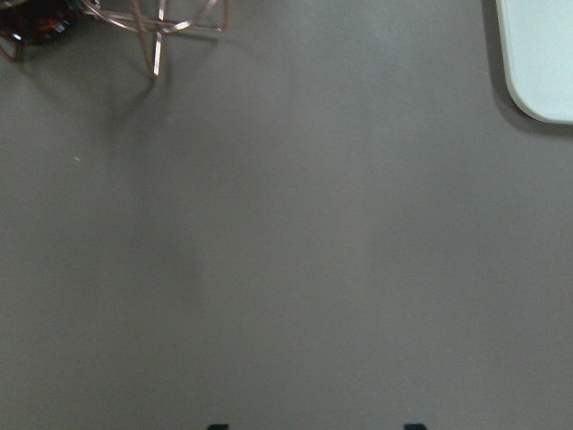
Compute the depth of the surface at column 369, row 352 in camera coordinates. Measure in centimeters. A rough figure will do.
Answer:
Roughly 28 cm.
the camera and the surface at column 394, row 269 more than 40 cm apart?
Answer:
Nope.
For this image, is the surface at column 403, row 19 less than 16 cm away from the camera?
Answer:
Nope.
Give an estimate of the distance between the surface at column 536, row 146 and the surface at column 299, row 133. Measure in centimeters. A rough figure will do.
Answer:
Roughly 20 cm.
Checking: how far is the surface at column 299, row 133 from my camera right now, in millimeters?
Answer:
Roughly 298 mm.
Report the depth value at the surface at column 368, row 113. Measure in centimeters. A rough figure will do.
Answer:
Roughly 31 cm.
